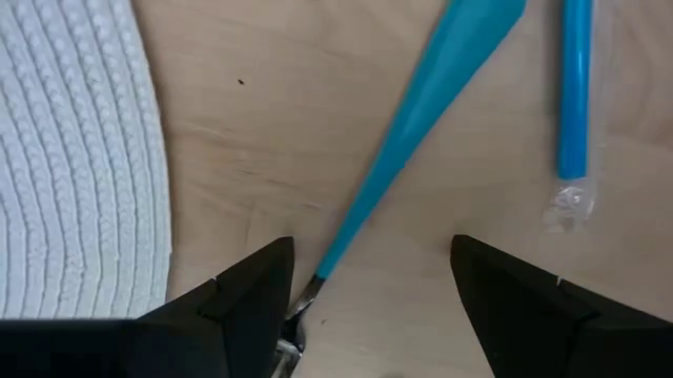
Judging by the wrist camera, the tool tip reaches alignment with the woven placemat seen at (73, 167) by moving up.
The left/right displacement of the woven placemat seen at (73, 167) relative to the tool tip is 91 millimeters left.
The woven placemat seen at (73, 167) sits 102 millimeters from the camera.
